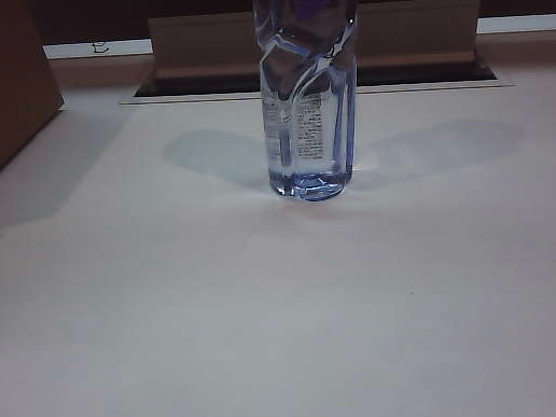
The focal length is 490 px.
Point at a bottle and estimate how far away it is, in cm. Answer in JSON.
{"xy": [304, 29], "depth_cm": 27.7}
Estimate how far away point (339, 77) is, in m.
0.300
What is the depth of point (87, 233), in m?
0.342
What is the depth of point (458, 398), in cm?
22.1
